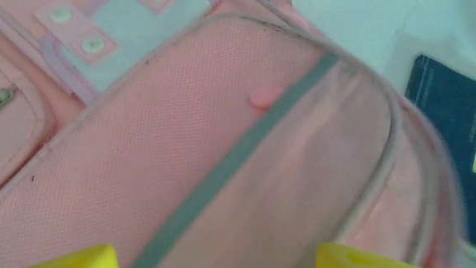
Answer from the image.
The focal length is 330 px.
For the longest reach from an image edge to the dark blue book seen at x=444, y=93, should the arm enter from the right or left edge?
Left
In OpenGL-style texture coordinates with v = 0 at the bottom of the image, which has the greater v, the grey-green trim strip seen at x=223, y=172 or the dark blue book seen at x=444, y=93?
The dark blue book
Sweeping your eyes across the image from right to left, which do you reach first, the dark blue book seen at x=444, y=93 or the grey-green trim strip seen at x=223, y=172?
The dark blue book
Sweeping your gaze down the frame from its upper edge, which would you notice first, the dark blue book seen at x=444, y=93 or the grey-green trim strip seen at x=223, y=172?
The dark blue book
